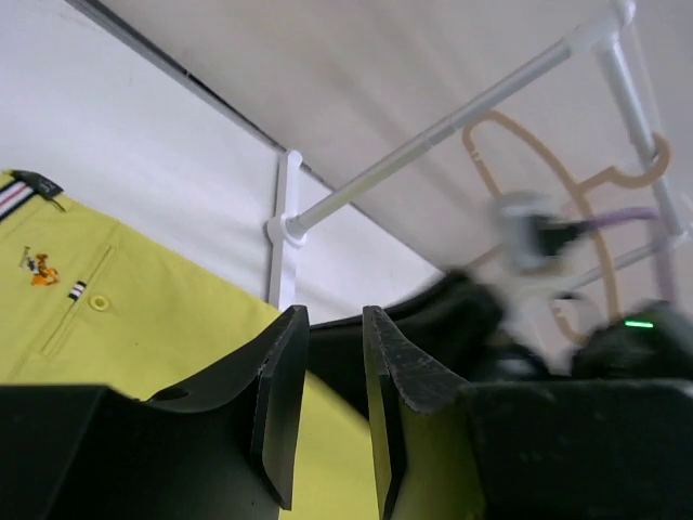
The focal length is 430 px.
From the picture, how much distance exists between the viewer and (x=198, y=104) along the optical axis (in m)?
0.622

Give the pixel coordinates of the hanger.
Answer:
(538, 144)

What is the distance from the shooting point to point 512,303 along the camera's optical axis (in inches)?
9.05

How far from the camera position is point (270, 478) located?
8.4 centimetres

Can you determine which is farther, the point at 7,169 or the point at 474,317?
the point at 7,169

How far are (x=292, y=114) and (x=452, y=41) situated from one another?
0.915 feet

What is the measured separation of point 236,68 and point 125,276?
0.411 meters

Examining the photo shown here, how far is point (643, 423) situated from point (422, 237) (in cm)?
98.9

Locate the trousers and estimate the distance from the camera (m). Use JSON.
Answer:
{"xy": [87, 314], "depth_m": 0.339}

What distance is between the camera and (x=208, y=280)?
45.3 centimetres

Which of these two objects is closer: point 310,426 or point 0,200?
point 0,200

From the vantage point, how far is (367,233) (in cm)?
84.2

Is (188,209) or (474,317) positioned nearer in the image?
(474,317)

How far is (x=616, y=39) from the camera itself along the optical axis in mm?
416

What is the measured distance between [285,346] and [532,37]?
0.727 m

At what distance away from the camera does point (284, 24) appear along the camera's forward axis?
1.983 ft

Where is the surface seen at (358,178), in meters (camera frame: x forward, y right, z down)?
(0.547, 0.012, -0.113)

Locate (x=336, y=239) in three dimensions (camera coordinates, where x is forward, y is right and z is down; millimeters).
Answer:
(741, -23, -46)

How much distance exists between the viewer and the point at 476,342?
219 mm
